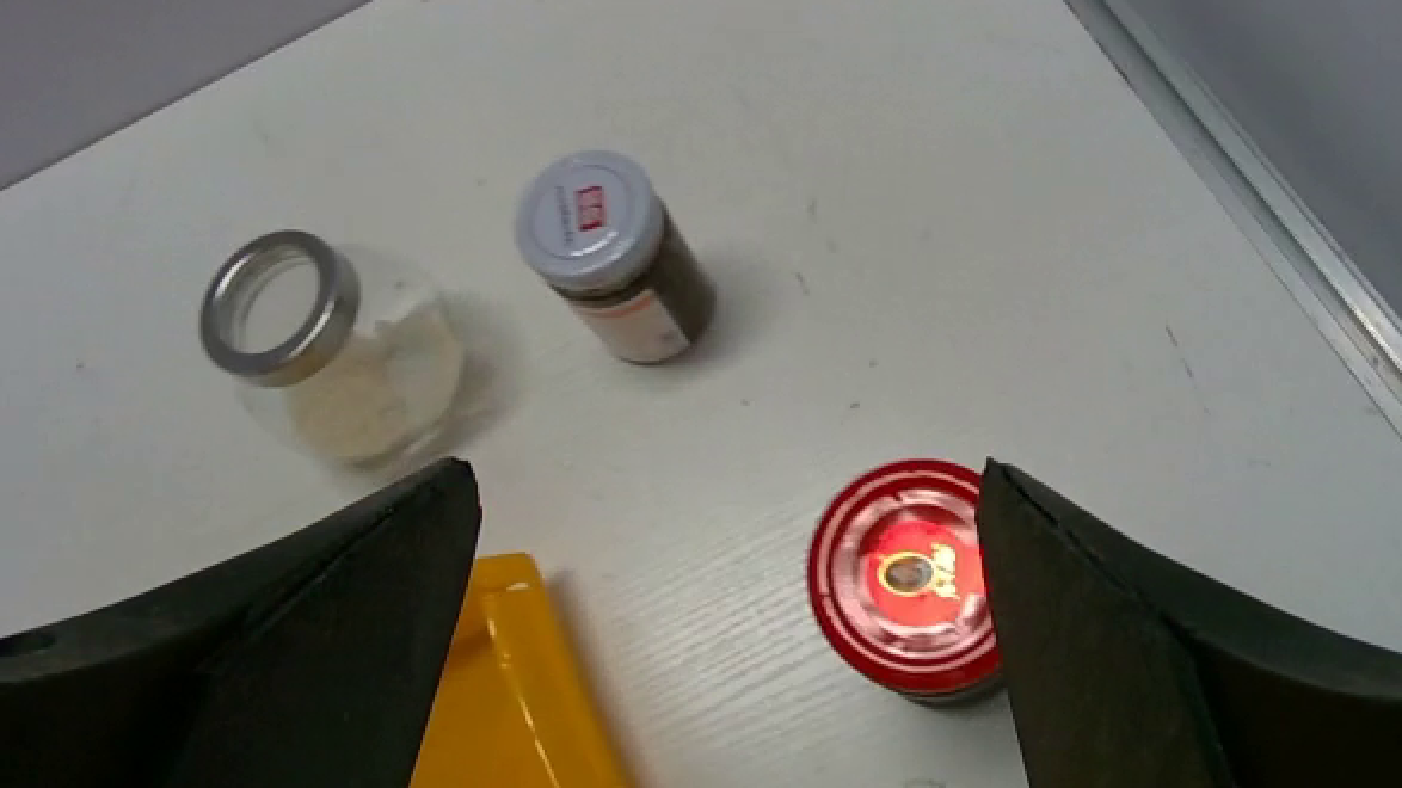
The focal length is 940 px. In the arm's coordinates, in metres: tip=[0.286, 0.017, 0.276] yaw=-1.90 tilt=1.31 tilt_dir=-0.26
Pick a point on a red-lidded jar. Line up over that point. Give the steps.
Red-lidded jar: at (894, 564)
Spot straight below the gripper: (855, 618)
Gap right in the picture ≈ 0.012 m
Gap up in the picture ≈ 0.015 m
Picture right, in the arm's axes = (cos(yaw), sin(yaw)) = (cos(-1.90), sin(-1.90)) = (-0.323, -0.946)
Picture up, in the arm's axes = (-sin(yaw), cos(yaw)) = (0.946, -0.323)
Move = gap right × picture right + gap up × picture up = 0.012 × (-0.323, -0.946) + 0.015 × (0.946, -0.323) = (0.010, -0.016) m
Goal = tip + move = (0.286, 0.017) + (0.010, -0.016) = (0.296, 0.001) m
Length of the move = √(0.010² + (-0.016)²) = 0.019 m
Lined up already (within 0.02 m)? 0.019 < 0.02, so yes
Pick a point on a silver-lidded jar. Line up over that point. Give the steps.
Silver-lidded jar: at (337, 342)
Spot straight below the gripper: (855, 618)
Gap right in the picture ≈ -0.222 m
Gap up in the picture ≈ 0.127 m
Picture right, in the arm's axes = (cos(yaw), sin(yaw)) = (cos(-1.90), sin(-1.90)) = (-0.323, -0.946)
Picture up, in the arm's axes = (-sin(yaw), cos(yaw)) = (0.946, -0.323)
Move = gap right × picture right + gap up × picture up = -0.222 × (-0.323, -0.946) + 0.127 × (0.946, -0.323) = (0.192, 0.169) m
Goal = tip + move = (0.286, 0.017) + (0.192, 0.169) = (0.478, 0.186) m
Length of the move = √(0.192² + 0.169²) = 0.256 m
Lined up already (within 0.02 m)? 0.256 ≥ 0.02, so no
